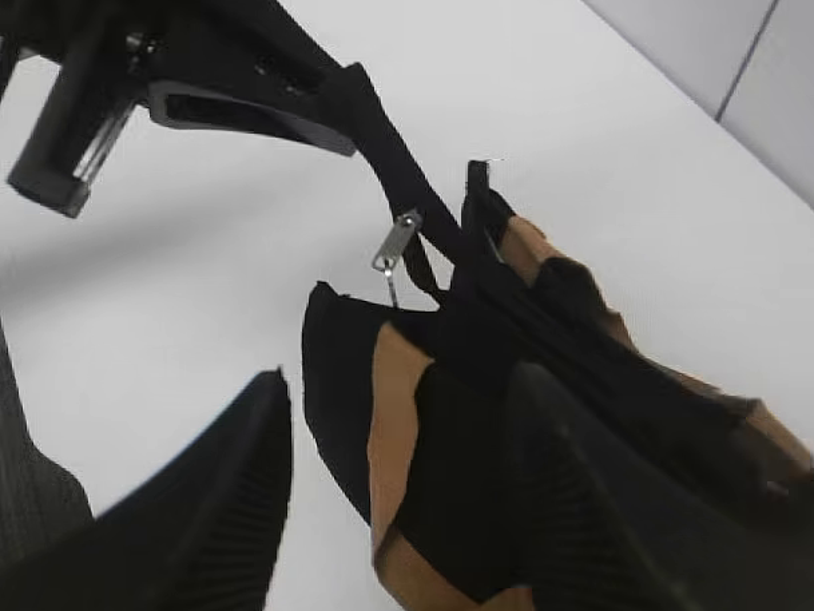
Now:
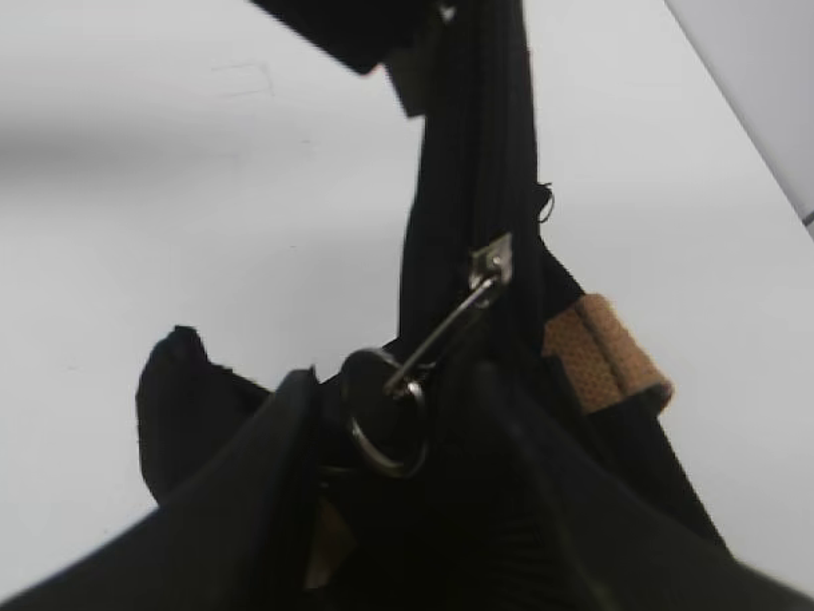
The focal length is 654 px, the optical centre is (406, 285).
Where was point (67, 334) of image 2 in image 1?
[205, 368]
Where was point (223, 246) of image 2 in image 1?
[290, 277]
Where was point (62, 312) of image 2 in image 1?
[195, 354]
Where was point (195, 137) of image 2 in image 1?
[243, 206]
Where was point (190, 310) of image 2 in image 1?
[282, 328]
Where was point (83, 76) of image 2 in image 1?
[148, 186]
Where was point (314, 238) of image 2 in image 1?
[353, 253]
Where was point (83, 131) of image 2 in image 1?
[163, 226]
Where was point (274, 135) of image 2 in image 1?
[300, 187]
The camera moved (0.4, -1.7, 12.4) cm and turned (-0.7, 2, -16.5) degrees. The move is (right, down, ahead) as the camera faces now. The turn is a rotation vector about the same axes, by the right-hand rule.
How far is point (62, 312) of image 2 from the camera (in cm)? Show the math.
In image 1: (195, 354)
Lens distortion: small
With the camera's turn undone = (195, 354) rotated by (0.7, -2, 16.5) degrees = (160, 280)
Parallax in x = 160 − 62 = 98 px
Pixels from centre = 160 − 406 = -246 px
Depth = (focal length × move right − pixels from centre × move ahead) ÷ parallax = (654 × 0.4 − (-246) × 12.4) ÷ 98 = (261.6 − (-3050.4)) ÷ 98 = 3312 ÷ 98 = 33.8 cm
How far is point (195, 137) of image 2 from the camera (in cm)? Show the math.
In image 1: (243, 206)
Lens distortion: small
With the camera's turn undone = (243, 206) rotated by (0.7, -2, 16.5) degrees = (249, 150)
Parallax in x = 249 − 195 = 54 px
Pixels from centre = 249 − 406 = -157 px
Depth = (focal length × move right − pixels from centre × move ahead) ÷ parallax = (654 × 0.4 − (-157) × 12.4) ÷ 54 = (261.6 − (-1946.8)) ÷ 54 = 2208.4 ÷ 54 = 40.9 cm
